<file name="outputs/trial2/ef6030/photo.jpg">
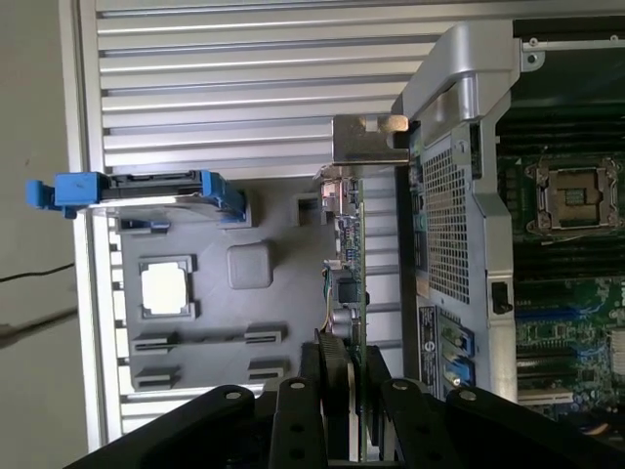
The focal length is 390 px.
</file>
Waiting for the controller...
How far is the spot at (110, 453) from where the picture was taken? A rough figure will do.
81 millimeters
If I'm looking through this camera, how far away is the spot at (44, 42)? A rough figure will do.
1220 millimeters
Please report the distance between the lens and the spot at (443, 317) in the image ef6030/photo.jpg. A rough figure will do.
317 millimeters
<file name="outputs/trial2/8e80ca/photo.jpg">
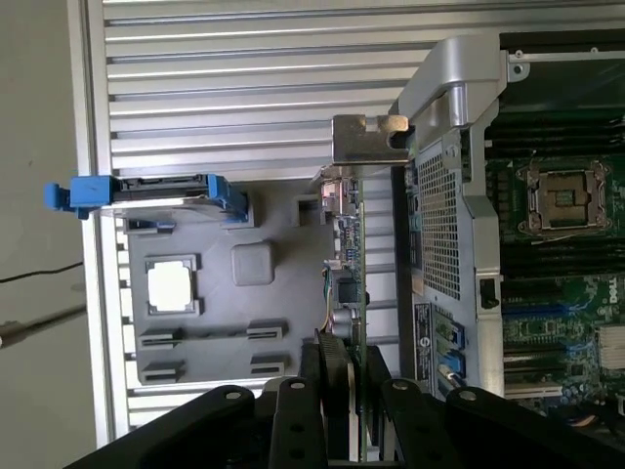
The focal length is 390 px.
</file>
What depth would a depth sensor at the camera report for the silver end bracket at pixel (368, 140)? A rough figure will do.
137 millimeters
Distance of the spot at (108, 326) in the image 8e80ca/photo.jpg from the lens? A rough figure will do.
414 millimeters
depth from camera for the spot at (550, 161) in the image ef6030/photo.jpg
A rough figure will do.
381 millimeters
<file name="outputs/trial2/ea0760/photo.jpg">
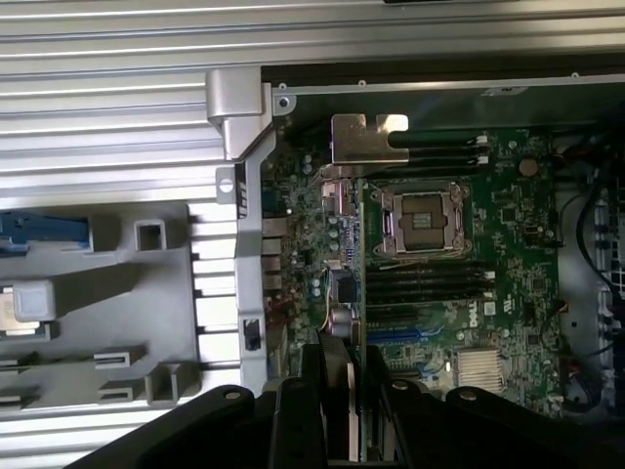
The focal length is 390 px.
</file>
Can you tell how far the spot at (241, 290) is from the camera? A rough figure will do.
241 millimeters
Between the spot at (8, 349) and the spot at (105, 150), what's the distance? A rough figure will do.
231 millimeters
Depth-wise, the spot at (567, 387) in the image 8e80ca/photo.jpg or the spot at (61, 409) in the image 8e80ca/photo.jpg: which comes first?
the spot at (567, 387) in the image 8e80ca/photo.jpg
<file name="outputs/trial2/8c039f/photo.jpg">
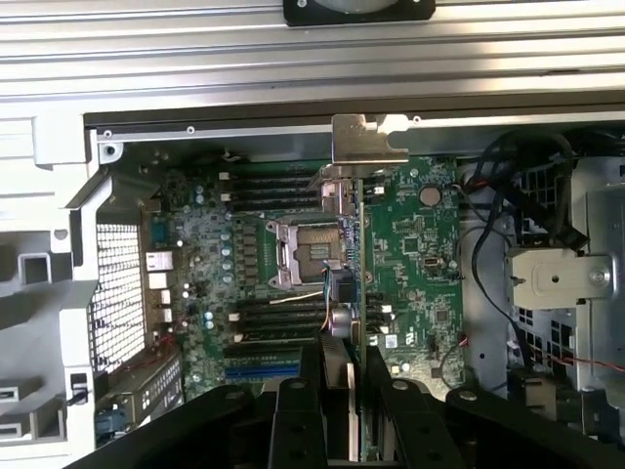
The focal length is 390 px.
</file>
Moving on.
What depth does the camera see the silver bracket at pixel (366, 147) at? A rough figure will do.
147 millimeters
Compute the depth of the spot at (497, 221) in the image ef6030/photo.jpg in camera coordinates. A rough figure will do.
231 millimeters
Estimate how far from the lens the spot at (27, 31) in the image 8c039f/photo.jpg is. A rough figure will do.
394 millimeters
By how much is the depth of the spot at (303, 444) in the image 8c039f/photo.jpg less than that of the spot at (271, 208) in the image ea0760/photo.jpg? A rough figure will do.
303 millimeters
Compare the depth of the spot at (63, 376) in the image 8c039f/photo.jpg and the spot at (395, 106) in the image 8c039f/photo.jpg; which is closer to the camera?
the spot at (395, 106) in the image 8c039f/photo.jpg
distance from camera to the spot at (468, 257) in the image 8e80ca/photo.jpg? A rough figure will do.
257 millimeters
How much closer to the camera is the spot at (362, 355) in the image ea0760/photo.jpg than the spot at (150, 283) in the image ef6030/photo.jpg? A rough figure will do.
234 millimeters
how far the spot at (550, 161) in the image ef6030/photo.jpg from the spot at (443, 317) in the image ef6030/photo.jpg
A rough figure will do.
203 millimeters
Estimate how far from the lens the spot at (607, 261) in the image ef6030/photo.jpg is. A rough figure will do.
383 millimeters
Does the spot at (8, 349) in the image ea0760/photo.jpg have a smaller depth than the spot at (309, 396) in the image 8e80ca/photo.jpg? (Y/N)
N
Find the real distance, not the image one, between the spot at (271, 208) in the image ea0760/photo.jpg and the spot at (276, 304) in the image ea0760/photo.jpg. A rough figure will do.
95 millimeters
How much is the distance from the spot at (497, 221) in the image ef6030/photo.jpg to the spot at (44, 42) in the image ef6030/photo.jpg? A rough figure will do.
1516 millimeters
